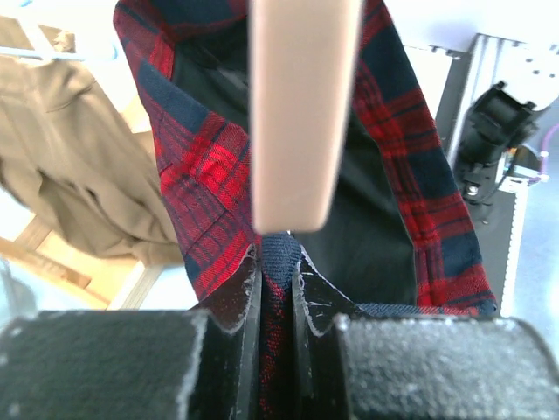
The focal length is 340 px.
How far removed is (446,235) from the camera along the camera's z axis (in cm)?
25.9

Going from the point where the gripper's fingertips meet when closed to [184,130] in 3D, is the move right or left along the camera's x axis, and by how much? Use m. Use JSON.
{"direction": "left", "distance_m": 0.051}

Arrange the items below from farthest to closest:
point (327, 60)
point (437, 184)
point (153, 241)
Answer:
point (153, 241) > point (437, 184) > point (327, 60)

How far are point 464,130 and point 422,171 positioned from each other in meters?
0.416

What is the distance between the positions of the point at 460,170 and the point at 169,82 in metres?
0.533

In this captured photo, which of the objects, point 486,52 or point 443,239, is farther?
point 486,52

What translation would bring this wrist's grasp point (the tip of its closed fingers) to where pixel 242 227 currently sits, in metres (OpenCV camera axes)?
(-0.018, -0.008, 0.029)

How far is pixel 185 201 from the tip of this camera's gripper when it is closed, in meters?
0.080

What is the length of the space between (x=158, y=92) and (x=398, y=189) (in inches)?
7.49

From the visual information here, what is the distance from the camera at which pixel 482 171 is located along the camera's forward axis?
561 mm

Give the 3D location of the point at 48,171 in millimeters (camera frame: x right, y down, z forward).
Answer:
(-298, -46, 433)

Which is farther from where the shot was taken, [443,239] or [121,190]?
[121,190]

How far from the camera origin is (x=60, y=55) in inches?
10.92

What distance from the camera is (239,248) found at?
6.95 inches

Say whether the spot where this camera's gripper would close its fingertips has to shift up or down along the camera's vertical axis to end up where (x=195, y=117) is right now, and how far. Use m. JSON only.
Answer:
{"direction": "up", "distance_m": 0.067}

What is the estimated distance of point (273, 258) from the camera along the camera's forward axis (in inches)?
4.36

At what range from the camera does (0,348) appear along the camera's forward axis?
32 mm

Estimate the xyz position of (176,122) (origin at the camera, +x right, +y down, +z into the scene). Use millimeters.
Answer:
(-57, -47, 186)

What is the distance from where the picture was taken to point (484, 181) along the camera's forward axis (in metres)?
0.555

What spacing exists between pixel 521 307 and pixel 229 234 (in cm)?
48.9

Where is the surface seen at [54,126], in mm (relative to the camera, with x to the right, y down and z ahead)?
(-216, -78, 323)

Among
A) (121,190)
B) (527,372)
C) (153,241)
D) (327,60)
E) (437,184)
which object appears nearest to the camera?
(527,372)

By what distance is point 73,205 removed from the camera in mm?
496

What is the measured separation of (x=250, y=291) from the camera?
0.092 meters

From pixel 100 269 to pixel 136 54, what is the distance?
460 millimetres

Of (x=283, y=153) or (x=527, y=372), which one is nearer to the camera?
(x=527, y=372)

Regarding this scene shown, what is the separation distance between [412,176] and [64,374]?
0.876 feet
